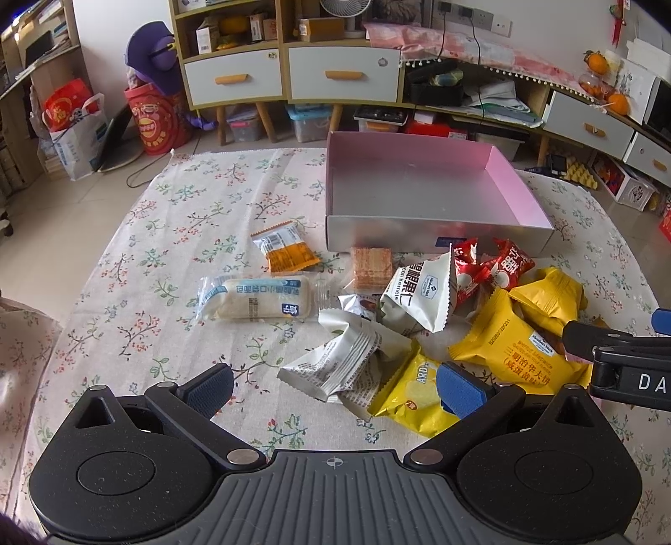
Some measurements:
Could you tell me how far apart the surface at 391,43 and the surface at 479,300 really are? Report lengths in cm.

~93.5cm

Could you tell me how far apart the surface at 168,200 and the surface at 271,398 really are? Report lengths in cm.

~33.3cm

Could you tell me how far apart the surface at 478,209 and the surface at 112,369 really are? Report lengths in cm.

~45.6cm

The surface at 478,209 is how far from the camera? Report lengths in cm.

~36.5cm

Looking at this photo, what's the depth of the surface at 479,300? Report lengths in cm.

~26.3cm

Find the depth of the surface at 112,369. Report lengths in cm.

~23.8cm

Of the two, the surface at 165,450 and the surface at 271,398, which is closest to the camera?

The surface at 165,450

